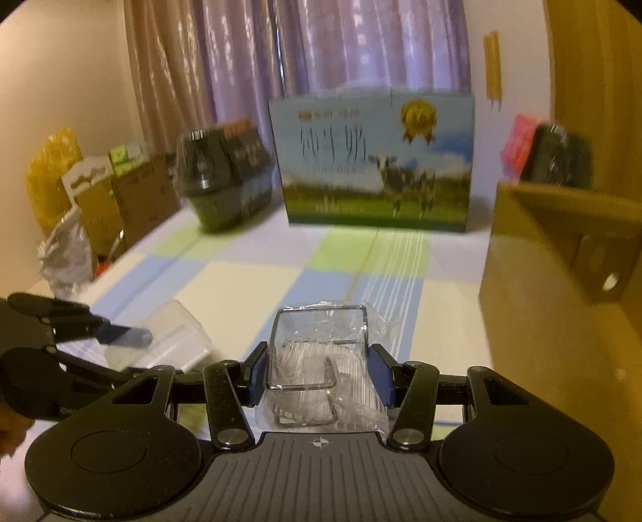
1. Give the depth of the spot at pixel (114, 282) relative to the camera. I need it in cm.
40.2
2. The spot at pixel (316, 61) and the spot at pixel (114, 282): distance, in cm?
117.9
3. The spot at pixel (349, 301) or the spot at pixel (65, 333): which one is nearer the camera?
spot at pixel (65, 333)
